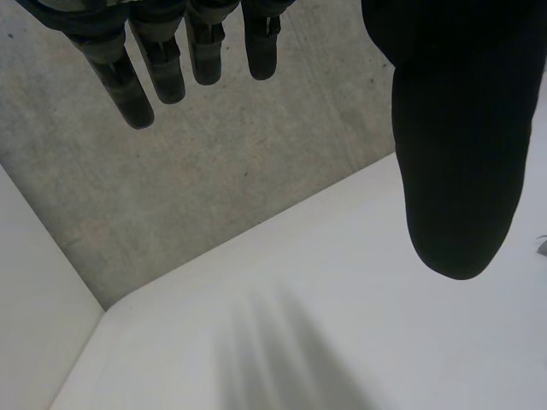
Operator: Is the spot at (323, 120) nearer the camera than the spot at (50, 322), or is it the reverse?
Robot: The spot at (50, 322) is in front.
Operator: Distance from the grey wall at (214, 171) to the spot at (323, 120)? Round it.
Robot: Around 9 inches.
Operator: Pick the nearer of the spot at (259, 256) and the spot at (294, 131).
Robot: Should be the spot at (259, 256).
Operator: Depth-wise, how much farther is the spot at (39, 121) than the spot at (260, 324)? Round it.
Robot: By about 6 inches.
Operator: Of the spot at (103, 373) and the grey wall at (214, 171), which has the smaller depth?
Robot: Looks like the spot at (103, 373).
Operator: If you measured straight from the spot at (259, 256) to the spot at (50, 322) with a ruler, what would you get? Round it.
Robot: About 13 inches, straight-line.
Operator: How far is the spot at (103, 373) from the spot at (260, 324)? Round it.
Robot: Just about 9 inches.
